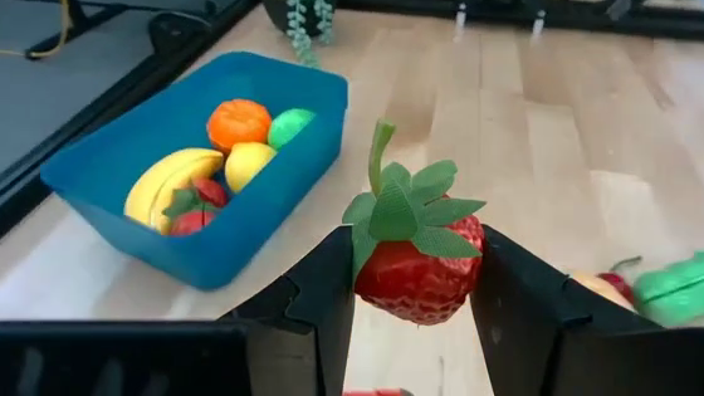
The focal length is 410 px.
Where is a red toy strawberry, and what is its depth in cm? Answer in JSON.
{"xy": [418, 231], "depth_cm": 8.3}
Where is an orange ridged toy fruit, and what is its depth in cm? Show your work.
Position in the image: (239, 123)
Edge pixels: (207, 131), (269, 115)
Size in pixels = √((269 - 207)² + (131 - 115)²) = 64 px
True size ≈ 5.1 cm
Depth = focal length · true size / size in pixels = 410 · 5.1 / 64 = 32.7 cm
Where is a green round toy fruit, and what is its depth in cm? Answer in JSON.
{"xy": [292, 120], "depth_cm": 31.8}
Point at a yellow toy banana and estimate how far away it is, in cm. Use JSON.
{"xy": [194, 162], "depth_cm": 30.4}
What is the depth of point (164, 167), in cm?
29.3
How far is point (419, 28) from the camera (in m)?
0.563
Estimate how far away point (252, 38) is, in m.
0.535
